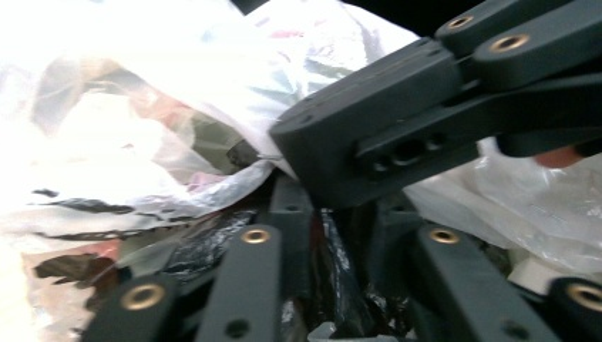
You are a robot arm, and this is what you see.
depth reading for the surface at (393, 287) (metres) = 0.086
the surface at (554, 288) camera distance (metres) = 0.061
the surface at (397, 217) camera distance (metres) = 0.079
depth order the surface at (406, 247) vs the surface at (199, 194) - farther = surface at (199, 194)
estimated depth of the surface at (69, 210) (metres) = 0.105
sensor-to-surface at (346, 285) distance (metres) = 0.096
